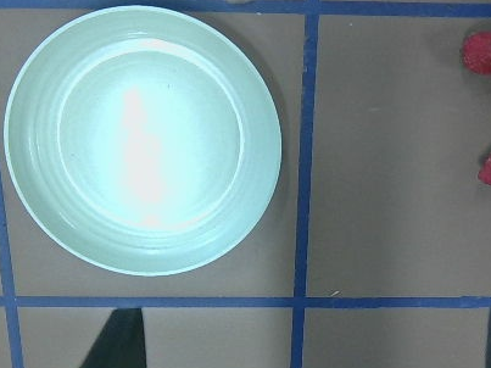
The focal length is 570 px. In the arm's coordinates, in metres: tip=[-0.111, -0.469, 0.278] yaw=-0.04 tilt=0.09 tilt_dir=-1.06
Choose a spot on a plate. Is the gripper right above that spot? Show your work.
Plate: pixel (144, 129)
Going straight down, the gripper lands at: (280, 131)
Gap right in the picture ≈ -0.100 m
Gap up in the picture ≈ 0.002 m
Picture right, in the arm's axes = (cos(yaw), sin(yaw)) = (cos(-0.04), sin(-0.04)) = (0.999, -0.040)
Picture up, in the arm's axes = (-sin(yaw), cos(yaw)) = (0.040, 0.999)
Move = gap right × picture right + gap up × picture up = -0.100 × (0.999, -0.040) + 0.002 × (0.040, 0.999) = (-0.100, 0.006) m
Target = tip + move = (-0.111, -0.469) + (-0.100, 0.006) = (-0.211, -0.463) m
Distance to move = √((-0.100)² + 0.006²) = 0.100 m
Lined up (within 0.02 m)? 0.100 ≥ 0.02, so no
